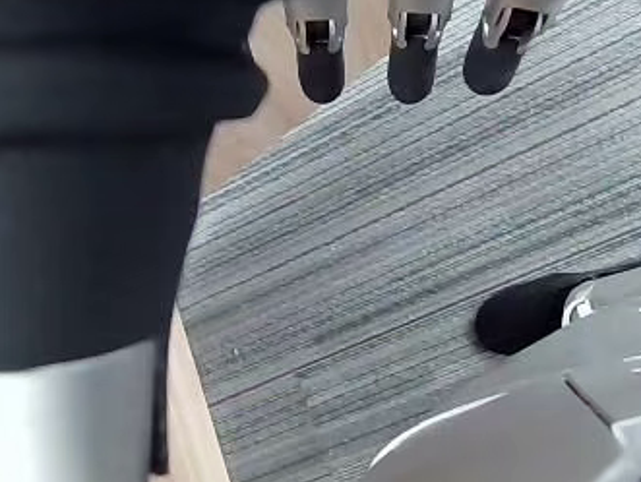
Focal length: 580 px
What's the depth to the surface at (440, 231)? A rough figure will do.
63 cm

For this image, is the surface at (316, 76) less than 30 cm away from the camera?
Yes

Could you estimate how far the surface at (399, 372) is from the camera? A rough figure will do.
62 cm

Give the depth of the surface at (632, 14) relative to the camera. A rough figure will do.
59 cm

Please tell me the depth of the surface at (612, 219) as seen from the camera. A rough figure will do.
57 cm

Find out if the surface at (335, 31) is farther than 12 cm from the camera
Yes

